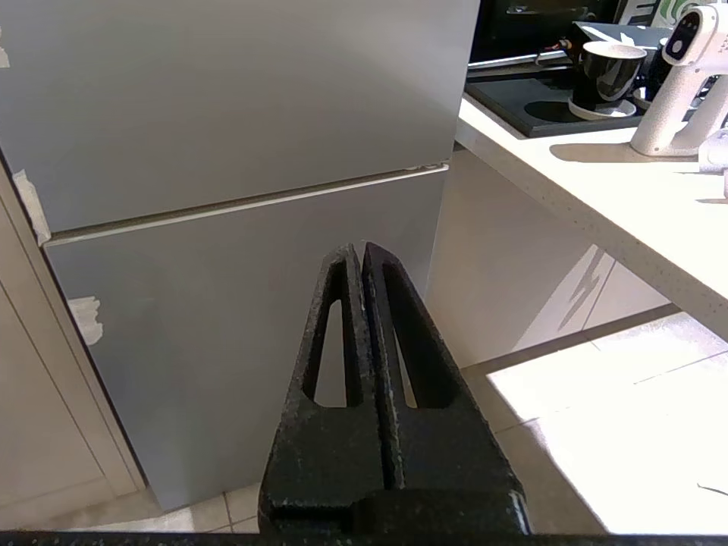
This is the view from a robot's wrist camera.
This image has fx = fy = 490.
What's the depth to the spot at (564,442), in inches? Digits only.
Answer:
50.6
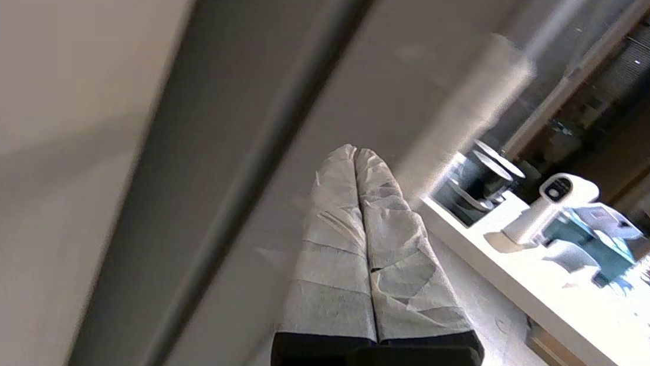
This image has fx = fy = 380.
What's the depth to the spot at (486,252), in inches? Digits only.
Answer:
24.8
